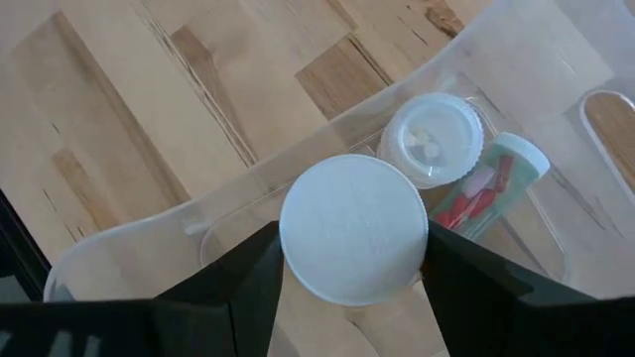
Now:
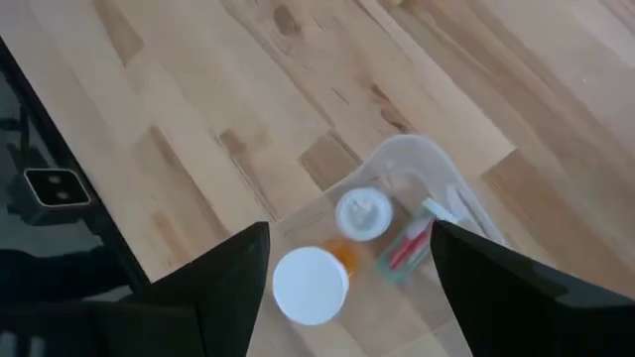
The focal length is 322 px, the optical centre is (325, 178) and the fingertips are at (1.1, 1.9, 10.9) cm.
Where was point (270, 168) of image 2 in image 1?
[251, 88]
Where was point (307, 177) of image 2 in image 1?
[309, 103]
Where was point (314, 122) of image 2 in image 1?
[324, 21]
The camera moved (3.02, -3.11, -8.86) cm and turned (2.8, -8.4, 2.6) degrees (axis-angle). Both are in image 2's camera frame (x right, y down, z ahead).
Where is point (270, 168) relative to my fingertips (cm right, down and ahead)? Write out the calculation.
In image 1: (251, 88)
Lens distortion: small
Corrected for the turn = (251, 88) rotated by (-2.8, 8.4, -2.6) degrees = (297, 109)
Disparity in y = 109 - 168 = -59 px
Pixels from centre = 109 - 178 = -69 px
Depth = (focal length * move down - pixels from centre * move ahead) / disparity = (322 * (-3.11) - (-69) * (-8.86)) / (-59) = (-1001.42 - 611.34) / (-59) = -1612.76 / (-59) = 27.3 cm
Right of the camera = (x - centre x) * depth / focal length = (270 - 325) * 27.3 / 322 = -4.7 cm
Down from the camera = (y - centre y) * depth / focal length = (168 - 178) * 27.3 / 322 = -0.8 cm
Offset = (right, down, depth) - fingertips = (-4.7, -0.8, 27.3) - (1.1, 1.9, 10.9) = (-5.8, -2.7, 16.4) cm
Is that point where the fingertips would close? no
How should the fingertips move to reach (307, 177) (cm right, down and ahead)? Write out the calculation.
In image 1: (309, 103)
Lens distortion: small
Corrected for the turn = (309, 103) rotated by (-2.8, 8.4, -2.6) degrees = (353, 119)
Disparity in y = 119 - 177 = -58 px
Pixels from centre = 119 - 178 = -59 px
Depth = (focal length * move down - pixels from centre * move ahead) / disparity = (322 * (-3.11) - (-59) * (-8.86)) / (-58) = (-1001.42 - 522.74) / (-58) = -1524.16 / (-58) = 26.3 cm
Right of the camera = (x - centre x) * depth / focal length = (307 - 325) * 26.3 / 322 = -1.5 cm
Down from the camera = (y - centre y) * depth / focal length = (177 - 178) * 26.3 / 322 = -0.1 cm
Offset = (right, down, depth) - fingertips = (-1.5, -0.1, 26.3) - (1.1, 1.9, 10.9) = (-2.6, -2.0, 15.4) cm
Is that point where the fingertips would close? no
